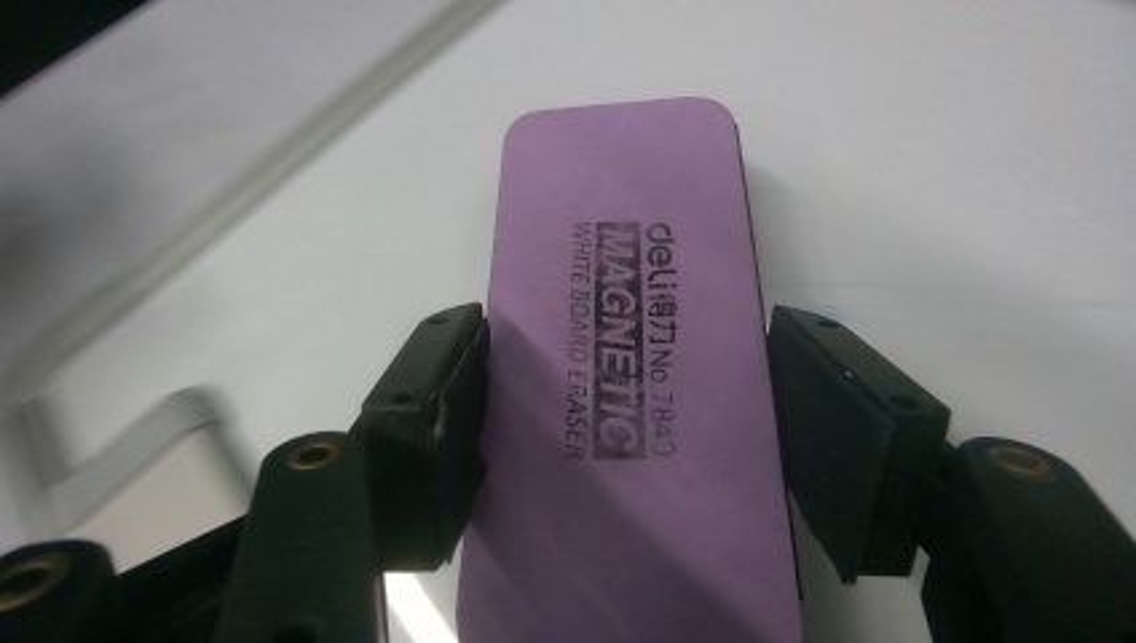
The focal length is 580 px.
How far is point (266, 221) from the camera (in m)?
0.186
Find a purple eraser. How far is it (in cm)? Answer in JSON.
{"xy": [628, 542], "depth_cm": 7.7}
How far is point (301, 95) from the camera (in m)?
0.225
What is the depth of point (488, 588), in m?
0.077
